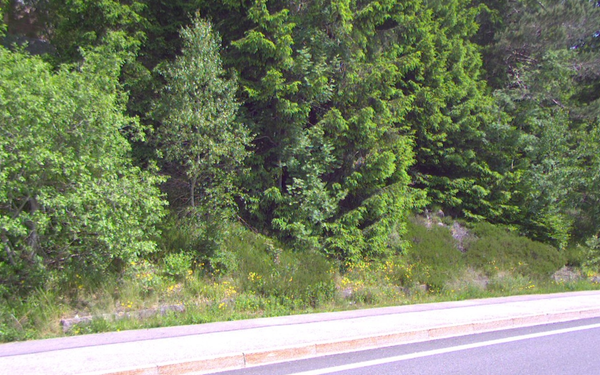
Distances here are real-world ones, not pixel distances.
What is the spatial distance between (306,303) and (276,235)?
2.19 metres

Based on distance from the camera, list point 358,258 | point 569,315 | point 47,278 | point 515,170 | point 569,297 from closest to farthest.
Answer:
point 47,278 → point 569,315 → point 569,297 → point 358,258 → point 515,170

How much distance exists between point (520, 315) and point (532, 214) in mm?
10433

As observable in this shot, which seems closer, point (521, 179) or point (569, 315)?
point (569, 315)

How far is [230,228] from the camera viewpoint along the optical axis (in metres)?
9.72

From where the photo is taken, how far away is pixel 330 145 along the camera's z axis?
12.1 meters

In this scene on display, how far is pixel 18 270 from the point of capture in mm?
7306

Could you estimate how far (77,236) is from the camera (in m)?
8.08

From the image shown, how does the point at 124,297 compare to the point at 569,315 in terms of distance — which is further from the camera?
the point at 569,315

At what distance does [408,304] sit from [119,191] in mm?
5937

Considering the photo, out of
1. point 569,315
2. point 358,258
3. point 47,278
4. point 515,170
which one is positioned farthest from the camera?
point 515,170

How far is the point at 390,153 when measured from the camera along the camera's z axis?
14.4 meters

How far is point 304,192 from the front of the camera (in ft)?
38.2

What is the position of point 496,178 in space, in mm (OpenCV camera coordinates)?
(6886, -292, 17621)

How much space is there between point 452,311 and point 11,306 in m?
7.09

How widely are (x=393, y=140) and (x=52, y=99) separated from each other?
9.50m

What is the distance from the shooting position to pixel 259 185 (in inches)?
492

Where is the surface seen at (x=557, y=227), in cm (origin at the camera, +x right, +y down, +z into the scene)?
(879, 136, 1720)

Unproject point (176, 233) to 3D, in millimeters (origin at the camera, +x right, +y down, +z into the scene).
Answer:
(-2703, 951, 10094)

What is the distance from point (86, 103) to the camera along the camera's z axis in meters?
7.10

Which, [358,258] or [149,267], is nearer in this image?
[149,267]

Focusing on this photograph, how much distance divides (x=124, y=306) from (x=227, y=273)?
9.29 ft

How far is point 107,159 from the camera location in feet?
27.2
